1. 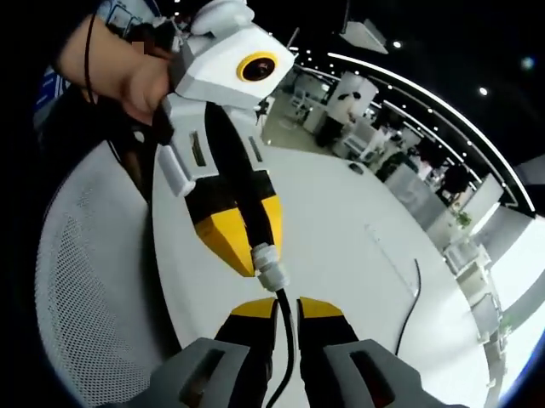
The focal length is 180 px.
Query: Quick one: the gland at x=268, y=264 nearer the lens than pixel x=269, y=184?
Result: yes
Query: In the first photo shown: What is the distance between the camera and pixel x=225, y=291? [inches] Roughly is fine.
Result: 10 inches
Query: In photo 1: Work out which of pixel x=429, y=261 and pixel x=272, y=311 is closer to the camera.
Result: pixel x=272, y=311
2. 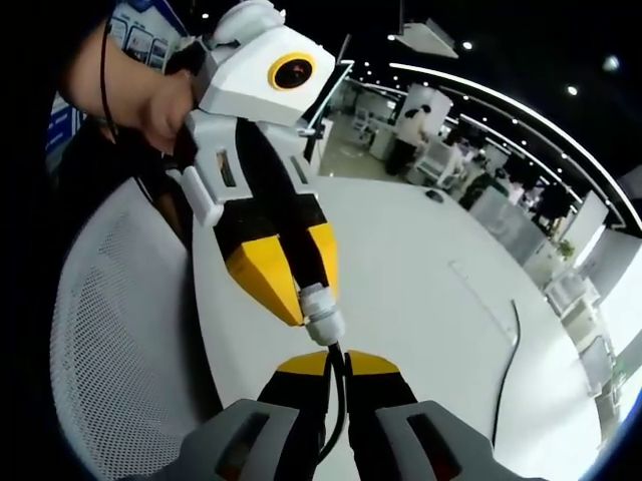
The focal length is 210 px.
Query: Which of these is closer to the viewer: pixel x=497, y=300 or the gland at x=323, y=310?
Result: the gland at x=323, y=310
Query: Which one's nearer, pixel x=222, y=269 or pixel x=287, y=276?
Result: pixel x=287, y=276
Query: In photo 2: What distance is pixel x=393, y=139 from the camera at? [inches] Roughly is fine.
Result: 136 inches
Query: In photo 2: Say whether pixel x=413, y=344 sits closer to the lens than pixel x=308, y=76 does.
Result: no
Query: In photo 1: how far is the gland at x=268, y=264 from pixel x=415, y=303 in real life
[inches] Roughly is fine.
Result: 22 inches
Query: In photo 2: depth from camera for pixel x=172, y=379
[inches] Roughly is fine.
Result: 6 inches
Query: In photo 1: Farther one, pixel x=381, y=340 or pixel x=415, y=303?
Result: pixel x=415, y=303
